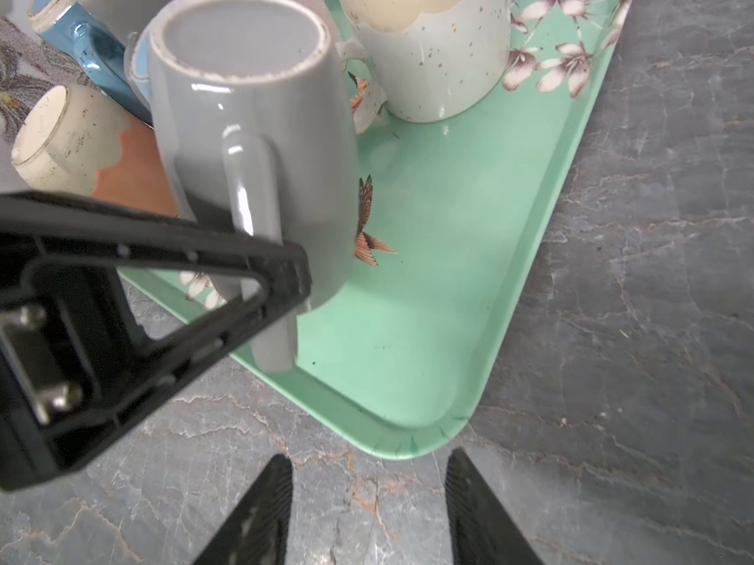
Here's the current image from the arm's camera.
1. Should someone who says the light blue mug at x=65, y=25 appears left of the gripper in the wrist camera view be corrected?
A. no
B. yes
A
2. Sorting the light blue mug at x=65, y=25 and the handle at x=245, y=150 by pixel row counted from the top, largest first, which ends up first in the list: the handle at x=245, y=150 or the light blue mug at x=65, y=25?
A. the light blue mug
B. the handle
B
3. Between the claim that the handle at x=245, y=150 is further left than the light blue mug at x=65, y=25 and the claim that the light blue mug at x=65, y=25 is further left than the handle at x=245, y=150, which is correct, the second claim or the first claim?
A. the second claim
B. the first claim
A
